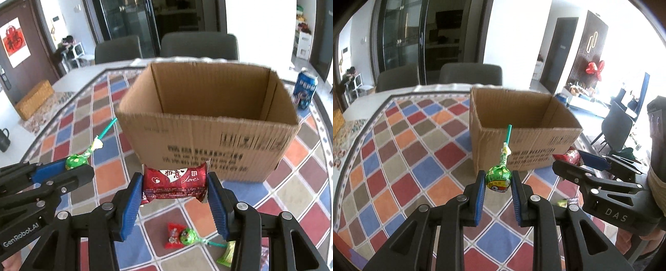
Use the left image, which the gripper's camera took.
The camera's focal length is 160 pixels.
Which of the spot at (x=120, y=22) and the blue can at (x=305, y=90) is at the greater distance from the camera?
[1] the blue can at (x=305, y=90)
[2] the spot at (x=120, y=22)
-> 2
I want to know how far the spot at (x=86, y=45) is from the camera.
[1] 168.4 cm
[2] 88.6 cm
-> 1
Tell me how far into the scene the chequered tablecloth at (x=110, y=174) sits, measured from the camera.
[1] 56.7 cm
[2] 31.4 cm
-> 2
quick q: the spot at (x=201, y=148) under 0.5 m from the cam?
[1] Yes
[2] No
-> 1
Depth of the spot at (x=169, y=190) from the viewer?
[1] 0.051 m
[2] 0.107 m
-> 2
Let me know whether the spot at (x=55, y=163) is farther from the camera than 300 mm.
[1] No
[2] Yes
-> 1
